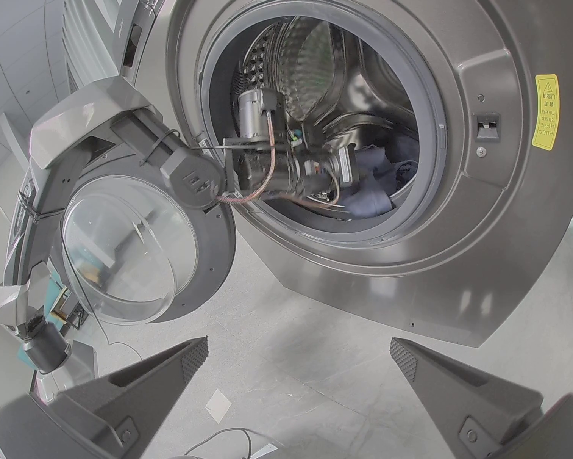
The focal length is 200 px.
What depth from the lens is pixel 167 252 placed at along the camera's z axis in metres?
0.366

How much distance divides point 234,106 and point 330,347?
58.2 cm

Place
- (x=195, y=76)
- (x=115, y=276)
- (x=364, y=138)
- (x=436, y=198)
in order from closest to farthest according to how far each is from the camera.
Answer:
(x=436, y=198) < (x=195, y=76) < (x=115, y=276) < (x=364, y=138)

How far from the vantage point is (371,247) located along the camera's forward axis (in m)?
0.267

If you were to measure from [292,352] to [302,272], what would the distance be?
0.246 metres

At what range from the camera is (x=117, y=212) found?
0.299 meters

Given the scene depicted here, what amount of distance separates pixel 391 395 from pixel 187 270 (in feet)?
1.743

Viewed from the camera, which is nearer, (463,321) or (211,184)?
(211,184)

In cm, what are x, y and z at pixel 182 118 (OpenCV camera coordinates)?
(-18.3, -19.6, 29.8)

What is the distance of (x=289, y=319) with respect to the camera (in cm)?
58.9

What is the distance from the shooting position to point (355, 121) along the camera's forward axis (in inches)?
16.76

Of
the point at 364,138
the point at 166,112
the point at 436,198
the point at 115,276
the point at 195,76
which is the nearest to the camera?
the point at 436,198

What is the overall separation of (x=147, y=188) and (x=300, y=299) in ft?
1.742

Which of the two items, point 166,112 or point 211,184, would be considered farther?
point 166,112

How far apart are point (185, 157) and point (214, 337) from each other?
704 mm

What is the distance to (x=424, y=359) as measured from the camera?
6.0 centimetres

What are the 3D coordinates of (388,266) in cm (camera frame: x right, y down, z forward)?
(15.4, 5.5, 27.3)

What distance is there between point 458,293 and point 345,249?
7.26 inches

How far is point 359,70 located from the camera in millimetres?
320

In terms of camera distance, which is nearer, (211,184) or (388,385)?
(211,184)

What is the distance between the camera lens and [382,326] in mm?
438

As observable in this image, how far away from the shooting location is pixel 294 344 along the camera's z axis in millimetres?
516

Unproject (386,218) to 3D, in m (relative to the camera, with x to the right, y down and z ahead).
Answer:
(0.124, -0.015, 0.228)
